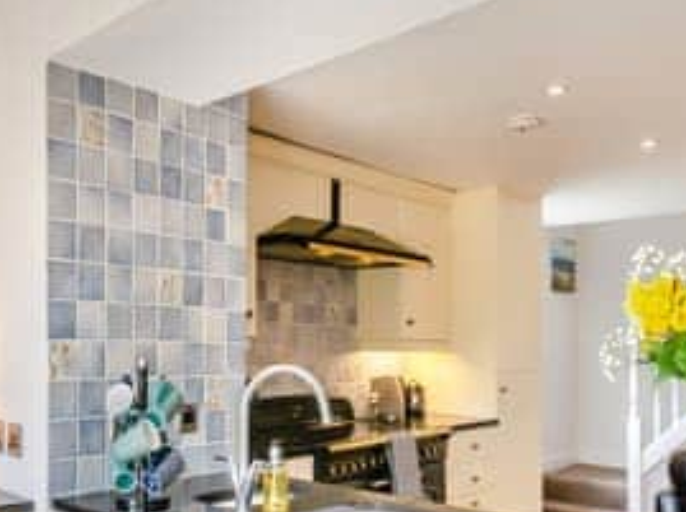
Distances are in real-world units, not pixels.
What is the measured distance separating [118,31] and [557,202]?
155 inches

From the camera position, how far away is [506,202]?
4809mm

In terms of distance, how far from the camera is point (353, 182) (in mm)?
3928

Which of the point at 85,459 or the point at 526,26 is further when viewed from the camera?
the point at 526,26

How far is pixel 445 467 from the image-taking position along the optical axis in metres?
4.03

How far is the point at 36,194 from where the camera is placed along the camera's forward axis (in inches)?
77.9

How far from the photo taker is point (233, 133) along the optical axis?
2.58 metres

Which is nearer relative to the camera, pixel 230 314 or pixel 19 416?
pixel 19 416

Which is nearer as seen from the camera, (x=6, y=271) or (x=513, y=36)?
(x=6, y=271)

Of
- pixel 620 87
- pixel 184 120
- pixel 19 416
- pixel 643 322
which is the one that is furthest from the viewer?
pixel 620 87

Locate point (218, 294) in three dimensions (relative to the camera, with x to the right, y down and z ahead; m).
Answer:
(-0.42, 0.13, 2.44)

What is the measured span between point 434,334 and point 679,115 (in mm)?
1678

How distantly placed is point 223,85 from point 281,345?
1.89m

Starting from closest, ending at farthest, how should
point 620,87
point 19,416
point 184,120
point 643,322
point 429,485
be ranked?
point 643,322
point 19,416
point 184,120
point 620,87
point 429,485

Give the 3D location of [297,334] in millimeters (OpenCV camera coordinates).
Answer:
(-267, 431, 4004)

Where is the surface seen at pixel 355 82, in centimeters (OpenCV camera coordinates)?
(2, -61, 285)

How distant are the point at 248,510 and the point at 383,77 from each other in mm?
1672

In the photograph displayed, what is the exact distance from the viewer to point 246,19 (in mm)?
1840

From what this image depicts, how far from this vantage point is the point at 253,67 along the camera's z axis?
2.15m

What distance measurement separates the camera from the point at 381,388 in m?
4.39

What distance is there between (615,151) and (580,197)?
1146 mm

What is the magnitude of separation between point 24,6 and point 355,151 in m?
2.00

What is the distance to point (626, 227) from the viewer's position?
24.6 ft
